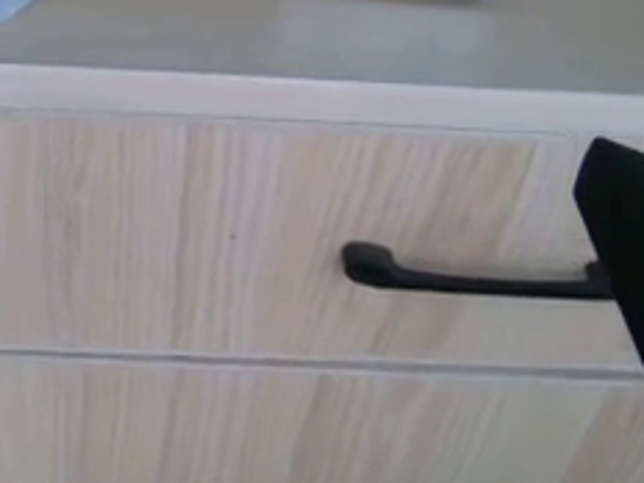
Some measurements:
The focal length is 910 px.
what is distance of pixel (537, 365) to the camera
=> 465 millimetres
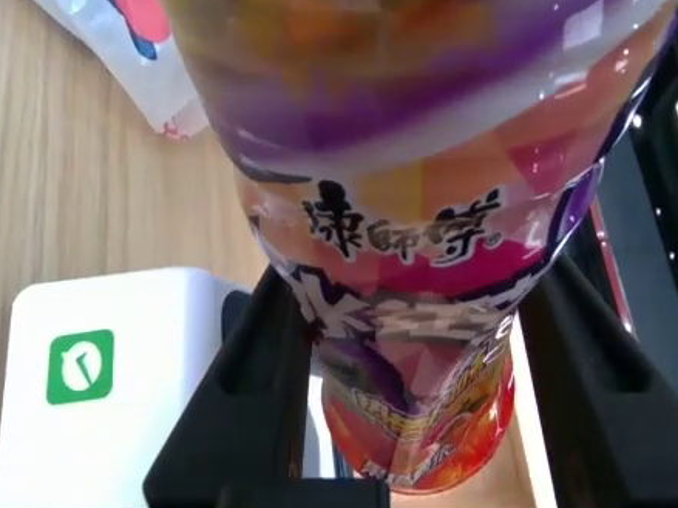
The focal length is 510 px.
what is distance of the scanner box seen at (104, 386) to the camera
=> 136 millimetres
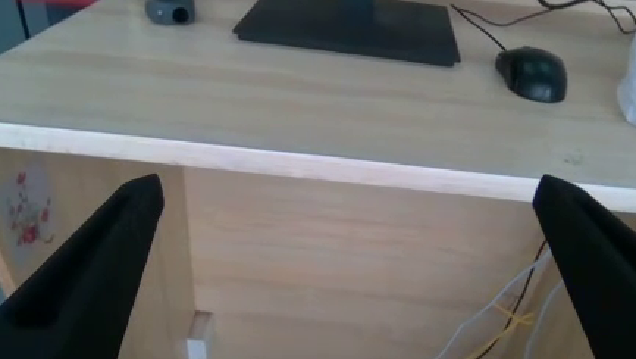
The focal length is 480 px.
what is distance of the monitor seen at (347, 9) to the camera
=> 556 millimetres
